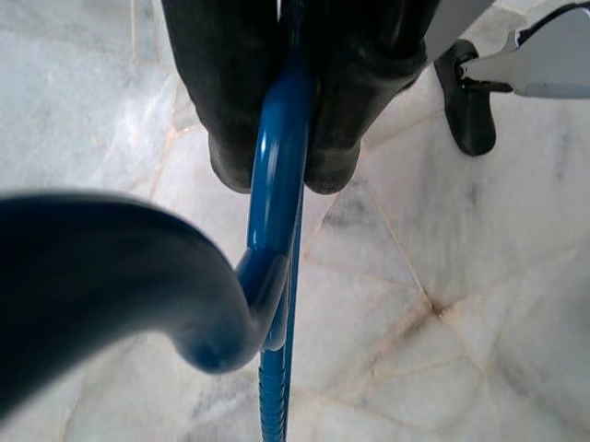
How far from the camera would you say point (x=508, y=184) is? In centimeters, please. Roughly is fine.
About 62 centimeters
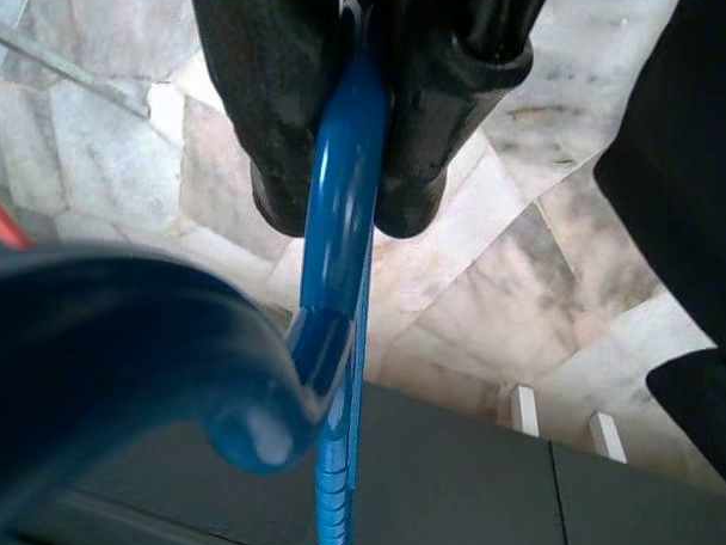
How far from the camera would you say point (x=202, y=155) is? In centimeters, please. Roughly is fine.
About 91 centimeters
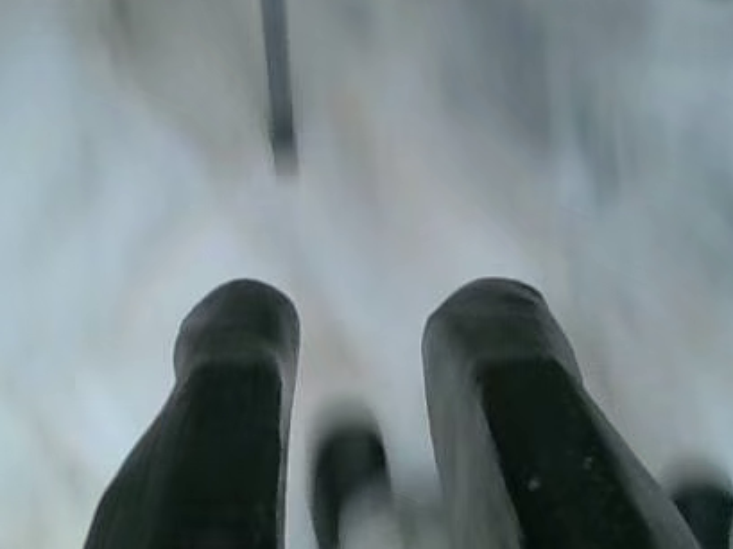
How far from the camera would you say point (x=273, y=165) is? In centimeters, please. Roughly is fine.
About 64 centimeters
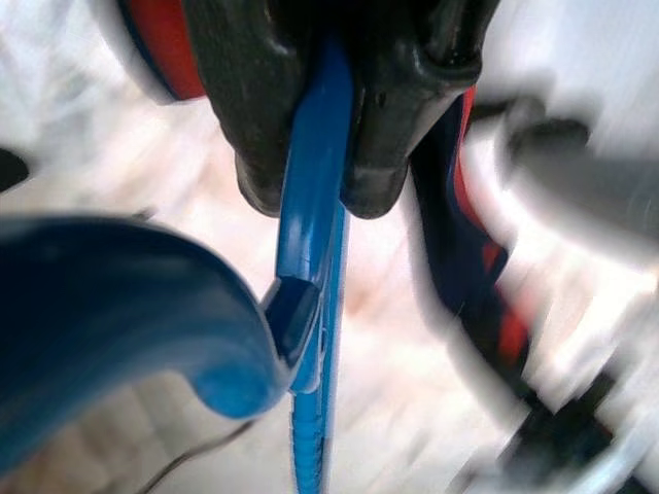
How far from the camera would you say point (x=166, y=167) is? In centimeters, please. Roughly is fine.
About 88 centimeters
